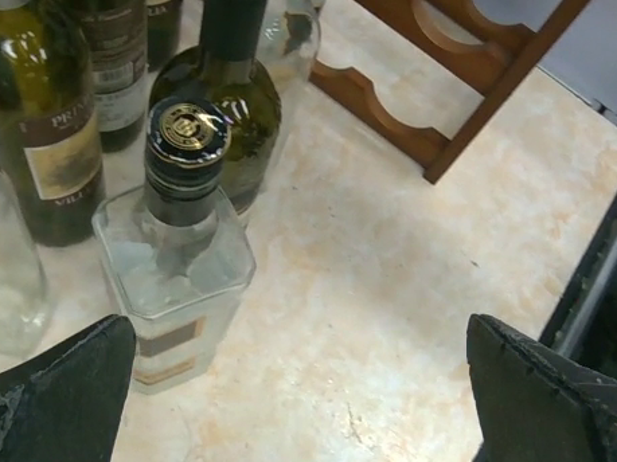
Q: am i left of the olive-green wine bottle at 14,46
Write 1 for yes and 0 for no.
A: 0
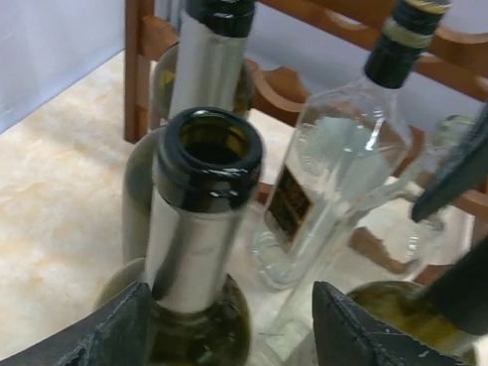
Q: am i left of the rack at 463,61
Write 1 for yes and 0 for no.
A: 1
